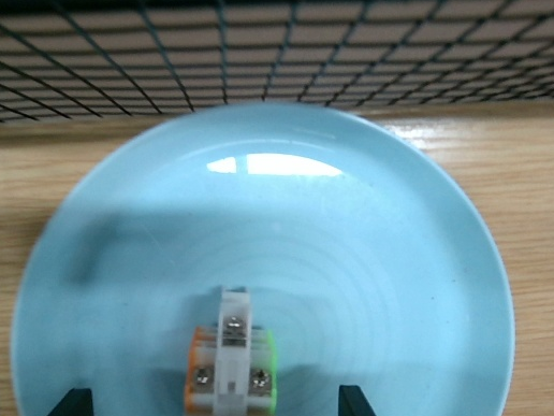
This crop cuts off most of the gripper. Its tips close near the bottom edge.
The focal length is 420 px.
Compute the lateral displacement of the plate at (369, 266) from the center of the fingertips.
My estimate is 6.1 cm right.
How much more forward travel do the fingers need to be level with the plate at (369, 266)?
Approx. 0.7 cm.
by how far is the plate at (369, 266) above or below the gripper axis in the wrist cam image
Roughly 5.1 cm up.
